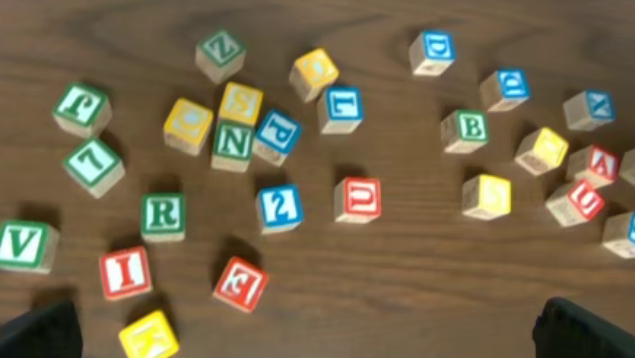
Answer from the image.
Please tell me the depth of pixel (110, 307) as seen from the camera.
341 mm
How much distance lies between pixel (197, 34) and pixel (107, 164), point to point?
150 mm
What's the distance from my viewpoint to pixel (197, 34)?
419 mm
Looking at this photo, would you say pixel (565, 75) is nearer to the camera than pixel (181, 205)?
no
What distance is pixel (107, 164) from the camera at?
339 mm
